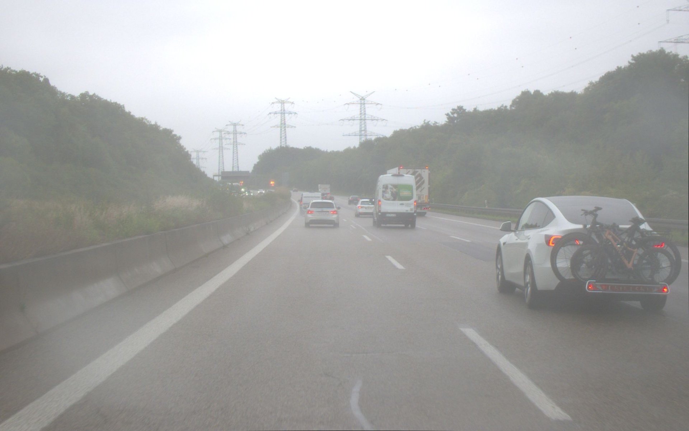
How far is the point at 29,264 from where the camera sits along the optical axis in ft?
44.0

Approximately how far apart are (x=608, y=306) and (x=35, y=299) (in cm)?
678

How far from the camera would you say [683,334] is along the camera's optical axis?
47.2 ft

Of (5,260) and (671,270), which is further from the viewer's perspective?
(671,270)

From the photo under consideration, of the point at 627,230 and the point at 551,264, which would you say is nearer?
the point at 627,230

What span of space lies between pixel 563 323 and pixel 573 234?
3.67 feet

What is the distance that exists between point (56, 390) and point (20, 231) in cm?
529

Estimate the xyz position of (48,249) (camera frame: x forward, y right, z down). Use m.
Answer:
(14.40, -3.44, 0.44)

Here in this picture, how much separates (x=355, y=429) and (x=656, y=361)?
7.08 meters

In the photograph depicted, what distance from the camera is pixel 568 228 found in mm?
15006

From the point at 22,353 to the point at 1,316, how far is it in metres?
0.41

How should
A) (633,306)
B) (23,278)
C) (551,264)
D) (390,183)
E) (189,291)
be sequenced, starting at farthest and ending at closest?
(390,183)
(189,291)
(551,264)
(633,306)
(23,278)

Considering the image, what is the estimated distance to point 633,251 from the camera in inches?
584

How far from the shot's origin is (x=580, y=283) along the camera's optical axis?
15154mm

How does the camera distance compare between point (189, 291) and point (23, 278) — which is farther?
point (189, 291)

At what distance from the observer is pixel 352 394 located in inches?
385

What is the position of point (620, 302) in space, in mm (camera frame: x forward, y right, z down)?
(14350, 3246, 1058)

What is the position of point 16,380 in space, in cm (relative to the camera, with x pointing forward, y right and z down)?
(1017, -269, 139)

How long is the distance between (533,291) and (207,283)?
844cm

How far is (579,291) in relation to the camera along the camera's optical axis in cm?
1523

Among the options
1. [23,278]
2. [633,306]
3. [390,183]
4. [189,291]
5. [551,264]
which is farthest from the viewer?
[390,183]

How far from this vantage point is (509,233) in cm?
1508

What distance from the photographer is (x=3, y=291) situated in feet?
38.5
